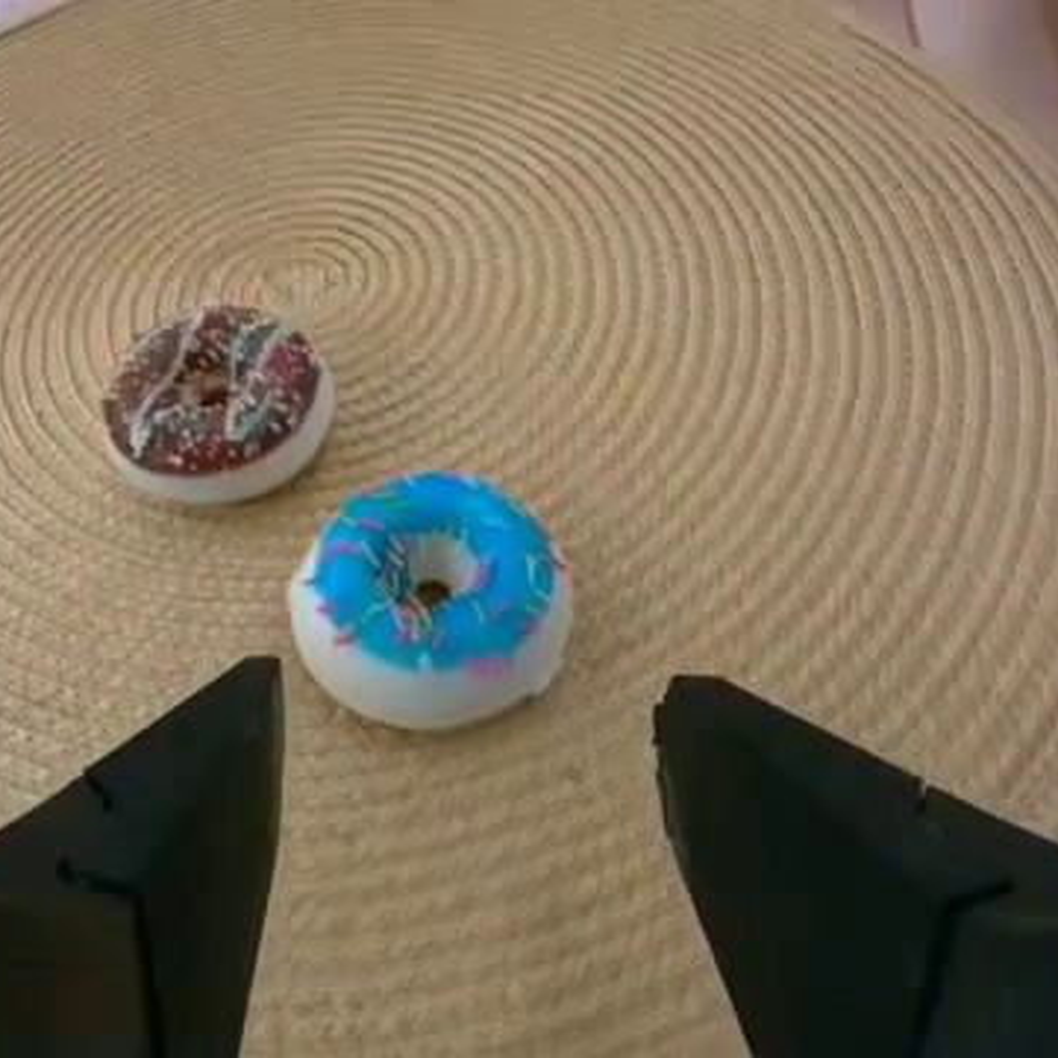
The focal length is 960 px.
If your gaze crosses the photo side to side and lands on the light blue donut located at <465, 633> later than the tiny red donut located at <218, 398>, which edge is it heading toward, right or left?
right
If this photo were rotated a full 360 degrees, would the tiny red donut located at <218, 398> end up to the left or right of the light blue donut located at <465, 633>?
left
